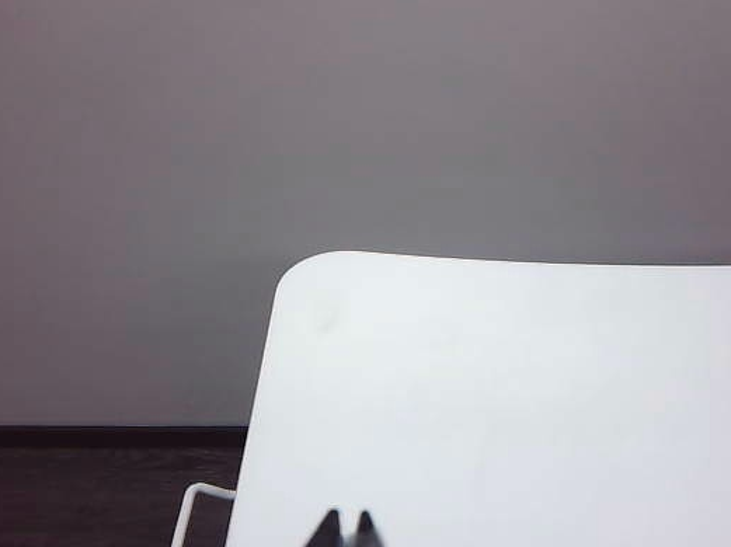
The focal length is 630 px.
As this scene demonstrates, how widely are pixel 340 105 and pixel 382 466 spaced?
1.601ft

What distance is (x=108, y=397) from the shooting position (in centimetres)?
110.1

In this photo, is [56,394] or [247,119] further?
[56,394]

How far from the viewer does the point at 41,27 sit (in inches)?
27.21

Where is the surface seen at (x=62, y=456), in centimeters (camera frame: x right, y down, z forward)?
(-56.0, 34.0, 122.4)

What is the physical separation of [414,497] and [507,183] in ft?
1.747

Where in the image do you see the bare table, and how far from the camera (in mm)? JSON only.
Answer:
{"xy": [550, 418], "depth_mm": 361}

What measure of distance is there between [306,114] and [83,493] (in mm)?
849

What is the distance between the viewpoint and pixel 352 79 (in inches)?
27.79

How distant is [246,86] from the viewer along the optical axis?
0.721 m

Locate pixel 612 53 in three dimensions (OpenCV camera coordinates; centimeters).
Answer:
(26.4, -23.5, 67.0)

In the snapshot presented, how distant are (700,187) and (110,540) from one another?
1.077 m

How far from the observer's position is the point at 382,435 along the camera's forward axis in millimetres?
357

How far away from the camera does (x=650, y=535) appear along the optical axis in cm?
30.1

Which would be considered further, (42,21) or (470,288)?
(42,21)

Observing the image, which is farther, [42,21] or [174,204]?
[174,204]

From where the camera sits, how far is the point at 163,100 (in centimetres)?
73.9

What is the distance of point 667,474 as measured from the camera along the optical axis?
0.327m
